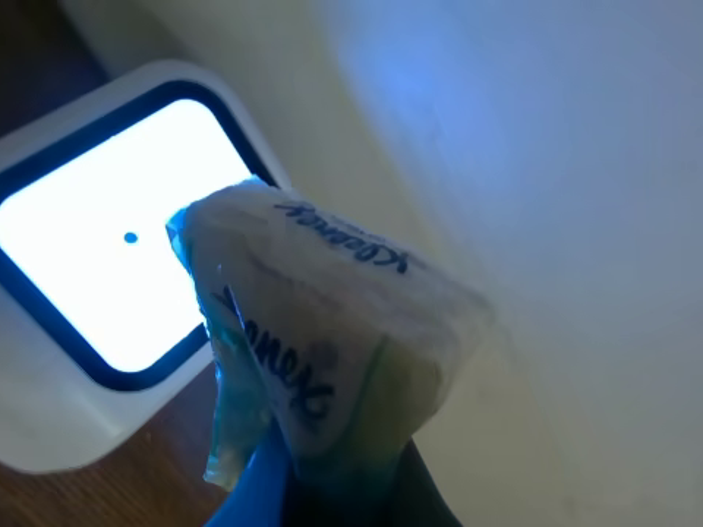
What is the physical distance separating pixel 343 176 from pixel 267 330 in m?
0.150

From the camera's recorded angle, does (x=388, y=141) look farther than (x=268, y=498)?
Yes

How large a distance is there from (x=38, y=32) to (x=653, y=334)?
301mm

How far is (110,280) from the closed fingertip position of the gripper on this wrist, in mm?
88

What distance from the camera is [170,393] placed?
154mm

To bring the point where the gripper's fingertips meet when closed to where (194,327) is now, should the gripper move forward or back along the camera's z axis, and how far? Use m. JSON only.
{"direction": "forward", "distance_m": 0.063}

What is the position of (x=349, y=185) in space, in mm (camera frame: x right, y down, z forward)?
(-1, -36, 221)

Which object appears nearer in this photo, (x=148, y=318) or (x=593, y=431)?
(x=148, y=318)

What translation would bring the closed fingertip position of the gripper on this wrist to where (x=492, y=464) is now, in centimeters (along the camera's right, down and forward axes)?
(9.2, 9.2, 20.6)

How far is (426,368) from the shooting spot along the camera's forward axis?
6.9 cm

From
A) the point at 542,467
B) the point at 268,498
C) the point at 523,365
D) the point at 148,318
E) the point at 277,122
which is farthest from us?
the point at 542,467

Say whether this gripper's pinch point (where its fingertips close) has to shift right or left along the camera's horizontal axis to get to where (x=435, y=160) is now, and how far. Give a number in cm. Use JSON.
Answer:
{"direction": "right", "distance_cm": 3.8}

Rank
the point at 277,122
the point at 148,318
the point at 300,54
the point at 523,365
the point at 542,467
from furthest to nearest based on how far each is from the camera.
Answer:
the point at 542,467 → the point at 523,365 → the point at 277,122 → the point at 300,54 → the point at 148,318

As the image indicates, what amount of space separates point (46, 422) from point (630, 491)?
0.939ft

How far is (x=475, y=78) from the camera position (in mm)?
173

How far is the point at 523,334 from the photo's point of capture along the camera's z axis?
0.231m

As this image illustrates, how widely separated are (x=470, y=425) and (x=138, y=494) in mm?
184

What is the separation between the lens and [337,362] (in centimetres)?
7.1

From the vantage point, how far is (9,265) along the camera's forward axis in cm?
12.3

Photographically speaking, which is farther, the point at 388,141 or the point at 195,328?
the point at 388,141

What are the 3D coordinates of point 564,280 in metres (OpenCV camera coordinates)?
(0.091, 0.007, 0.206)

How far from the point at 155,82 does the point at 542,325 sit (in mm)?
190

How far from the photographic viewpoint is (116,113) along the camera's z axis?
0.471 feet

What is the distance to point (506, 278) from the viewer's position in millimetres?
217

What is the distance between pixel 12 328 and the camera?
4.90 inches

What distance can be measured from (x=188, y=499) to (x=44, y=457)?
0.276 feet

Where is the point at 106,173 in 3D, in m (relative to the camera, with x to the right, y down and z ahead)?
(-0.075, -0.027, 0.141)
